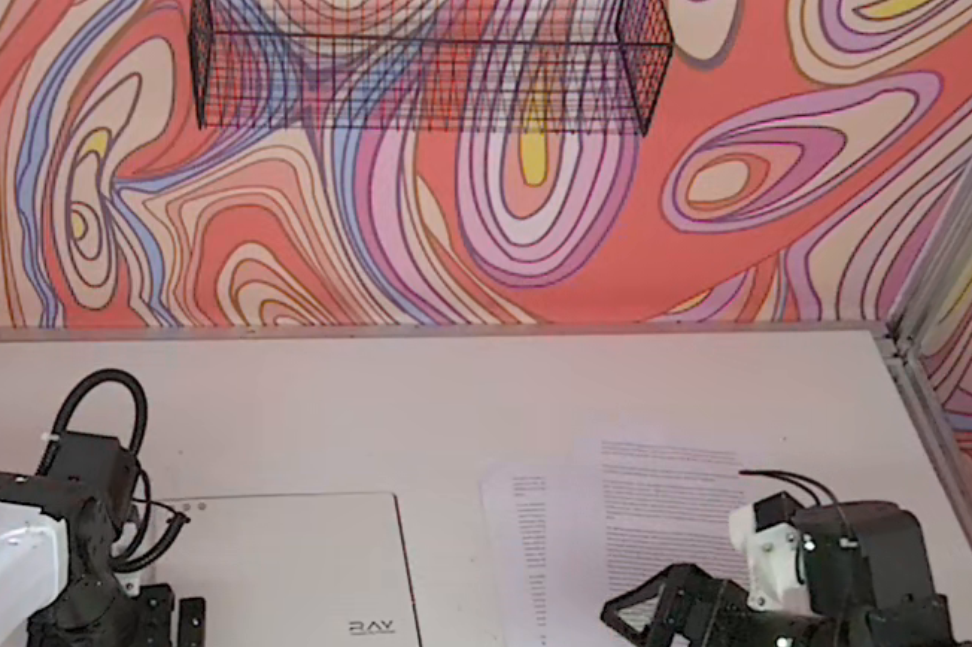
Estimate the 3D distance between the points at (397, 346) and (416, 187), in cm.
20.0
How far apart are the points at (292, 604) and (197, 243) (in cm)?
42.5
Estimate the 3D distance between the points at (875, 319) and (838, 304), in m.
0.053
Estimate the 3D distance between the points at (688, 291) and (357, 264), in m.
0.381
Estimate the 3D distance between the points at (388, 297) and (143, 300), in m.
0.280
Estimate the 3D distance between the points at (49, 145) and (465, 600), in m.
0.609
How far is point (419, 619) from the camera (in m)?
0.999
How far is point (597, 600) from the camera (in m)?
1.012
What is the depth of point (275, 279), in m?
1.233
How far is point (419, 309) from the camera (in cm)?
127.1
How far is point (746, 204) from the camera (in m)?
1.167
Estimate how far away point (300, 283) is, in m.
1.236
